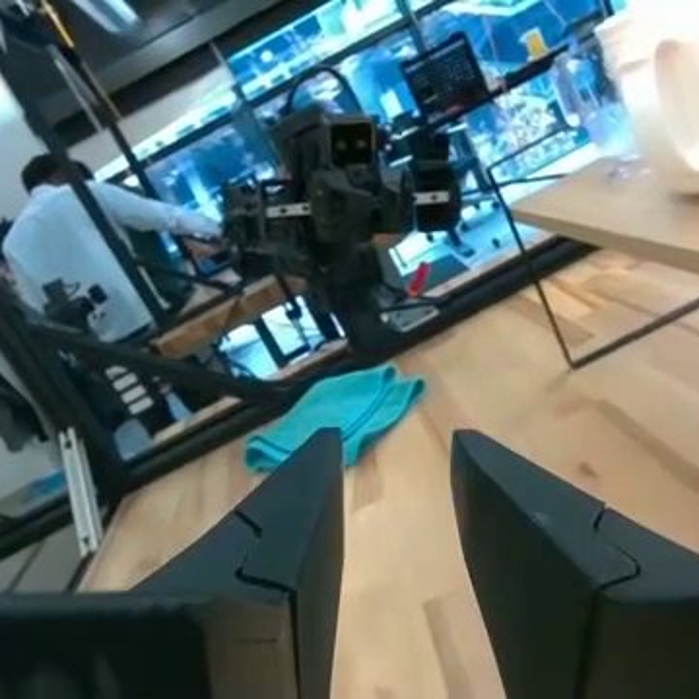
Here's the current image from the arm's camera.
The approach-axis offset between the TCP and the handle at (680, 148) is 6.9 inches.
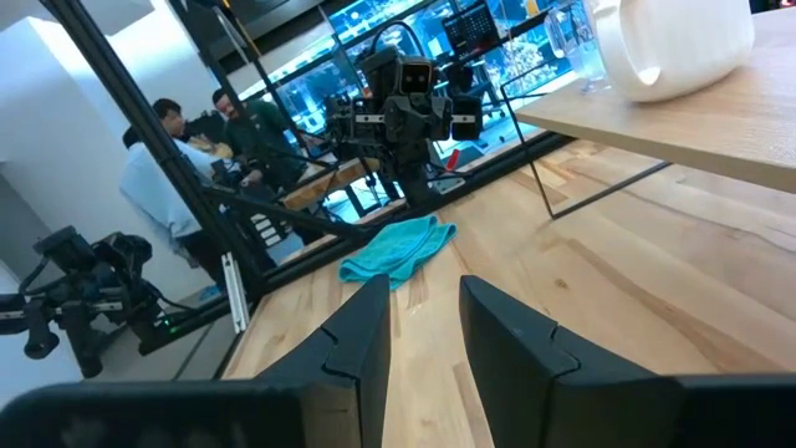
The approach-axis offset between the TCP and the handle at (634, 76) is 6.7 inches.
